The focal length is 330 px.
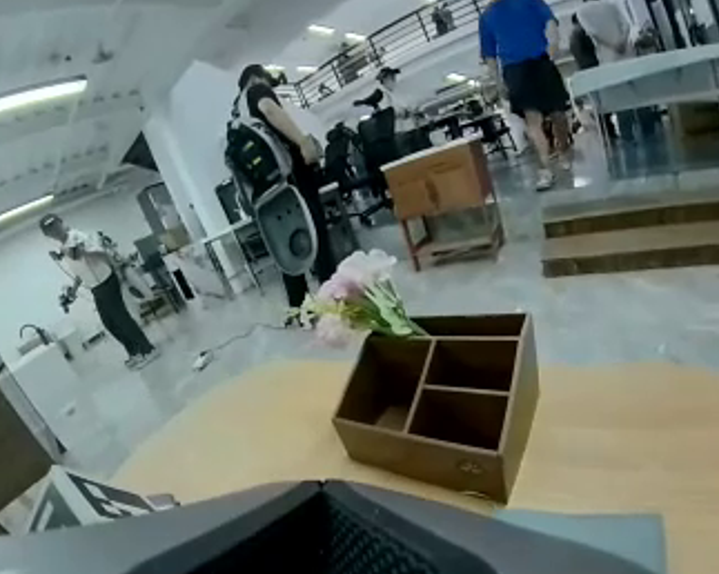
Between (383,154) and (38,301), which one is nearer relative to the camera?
(383,154)

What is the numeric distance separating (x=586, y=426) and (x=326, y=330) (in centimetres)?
30.5

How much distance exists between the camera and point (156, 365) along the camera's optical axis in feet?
7.918

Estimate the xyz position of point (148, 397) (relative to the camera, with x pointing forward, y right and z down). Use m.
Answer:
(1.895, -1.399, 0.720)

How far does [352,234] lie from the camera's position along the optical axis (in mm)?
2998

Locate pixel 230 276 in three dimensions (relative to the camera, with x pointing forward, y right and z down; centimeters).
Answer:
(388.3, -155.7, -13.8)

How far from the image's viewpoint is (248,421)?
0.526 meters

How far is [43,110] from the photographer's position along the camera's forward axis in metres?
2.454

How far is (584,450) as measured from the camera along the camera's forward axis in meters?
0.282

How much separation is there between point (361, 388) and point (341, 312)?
0.100 m

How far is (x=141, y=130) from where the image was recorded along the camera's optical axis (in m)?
3.793

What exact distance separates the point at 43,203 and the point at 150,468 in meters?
5.653

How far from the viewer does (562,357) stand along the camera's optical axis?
1089mm

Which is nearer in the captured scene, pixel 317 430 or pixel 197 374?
pixel 317 430

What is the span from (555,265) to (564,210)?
501 mm

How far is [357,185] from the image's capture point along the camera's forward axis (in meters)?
3.114

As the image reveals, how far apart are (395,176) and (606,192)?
1.287 meters

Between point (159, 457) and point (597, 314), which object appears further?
point (597, 314)

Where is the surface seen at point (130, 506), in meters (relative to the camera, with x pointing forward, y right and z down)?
(0.152, -0.139, 0.133)

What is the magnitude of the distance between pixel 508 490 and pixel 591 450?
0.323 feet

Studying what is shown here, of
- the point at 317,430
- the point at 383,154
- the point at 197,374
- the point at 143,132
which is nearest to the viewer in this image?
the point at 317,430

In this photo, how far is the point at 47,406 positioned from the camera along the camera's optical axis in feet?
6.359

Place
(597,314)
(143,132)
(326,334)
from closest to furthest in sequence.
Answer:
1. (326,334)
2. (597,314)
3. (143,132)
